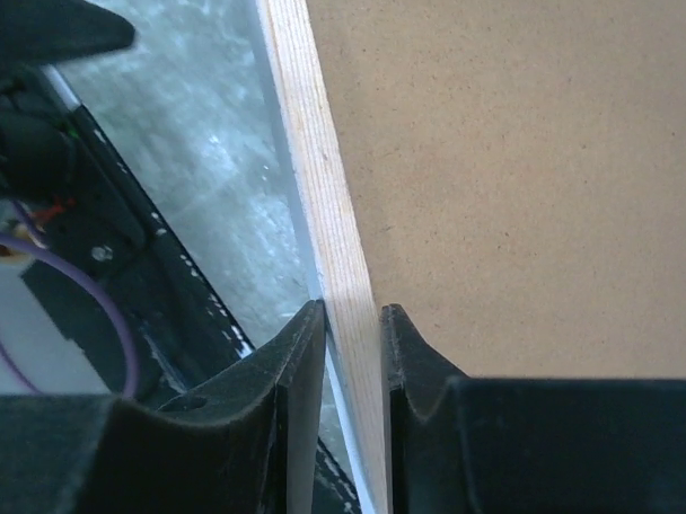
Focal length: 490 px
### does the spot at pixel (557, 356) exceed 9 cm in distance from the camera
yes

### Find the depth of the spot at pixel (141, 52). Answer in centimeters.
36.0 cm

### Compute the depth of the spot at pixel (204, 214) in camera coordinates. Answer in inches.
14.3 in

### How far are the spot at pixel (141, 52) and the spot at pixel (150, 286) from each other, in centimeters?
17.2 cm

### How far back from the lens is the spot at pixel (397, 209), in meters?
0.178 m

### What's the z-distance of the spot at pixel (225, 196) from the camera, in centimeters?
35.7 cm

